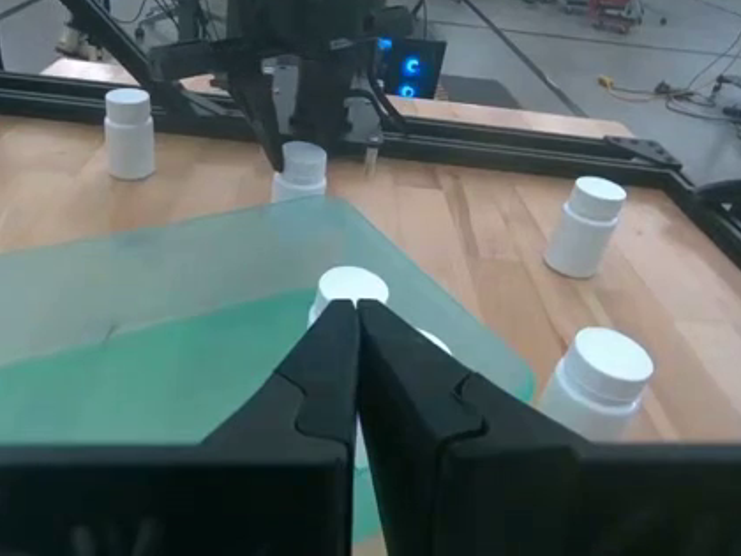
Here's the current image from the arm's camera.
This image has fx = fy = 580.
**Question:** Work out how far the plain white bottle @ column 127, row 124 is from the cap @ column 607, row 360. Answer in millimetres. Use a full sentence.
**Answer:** Measured point to point, the plain white bottle @ column 127, row 124 and the cap @ column 607, row 360 are 386 millimetres apart.

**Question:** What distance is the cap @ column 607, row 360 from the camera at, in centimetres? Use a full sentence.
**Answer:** From where the picture was taken, the cap @ column 607, row 360 is about 27.0 centimetres away.

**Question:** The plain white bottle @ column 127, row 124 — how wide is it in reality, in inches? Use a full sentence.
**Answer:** The span of the plain white bottle @ column 127, row 124 from edge to edge is 1.5 inches.

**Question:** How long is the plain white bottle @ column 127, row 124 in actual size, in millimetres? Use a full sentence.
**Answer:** From one end to the other, the plain white bottle @ column 127, row 124 is roughly 77 millimetres.

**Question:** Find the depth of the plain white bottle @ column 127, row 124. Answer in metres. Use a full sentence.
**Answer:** From where the picture was taken, the plain white bottle @ column 127, row 124 is about 0.476 metres away.

